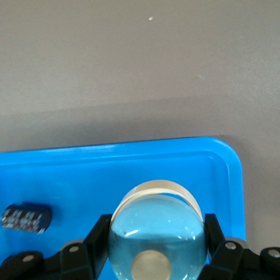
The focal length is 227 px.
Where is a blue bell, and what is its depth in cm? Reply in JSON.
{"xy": [158, 234], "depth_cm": 11.6}
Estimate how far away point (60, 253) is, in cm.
10.8
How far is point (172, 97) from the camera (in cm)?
25.2
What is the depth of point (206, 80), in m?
0.24
